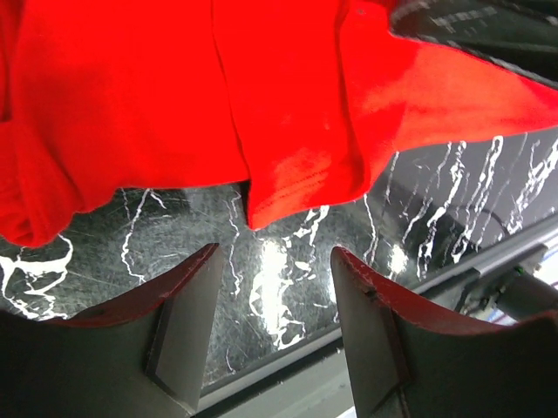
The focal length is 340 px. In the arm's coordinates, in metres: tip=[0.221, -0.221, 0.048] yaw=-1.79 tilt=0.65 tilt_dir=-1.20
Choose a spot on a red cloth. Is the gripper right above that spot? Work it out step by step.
Red cloth: pixel (291, 96)
Where the gripper would land: (234, 215)
Offset right in the image ≈ 0.024 m
Offset up in the image ≈ 0.061 m
Image right, in the arm's axes = (cos(yaw), sin(yaw)) = (cos(-1.79), sin(-1.79)) = (-0.217, -0.976)
Image up, in the arm's axes = (-sin(yaw), cos(yaw)) = (0.976, -0.217)
Move = offset right × image right + offset up × image up = 0.024 × (-0.217, -0.976) + 0.061 × (0.976, -0.217) = (0.054, -0.037) m
Goal = tip + move = (0.221, -0.221) + (0.054, -0.037) = (0.275, -0.258) m
Distance to move = √(0.054² + (-0.037)²) = 0.065 m
Lined up (within 0.02 m)? 0.065 ≥ 0.02, so no
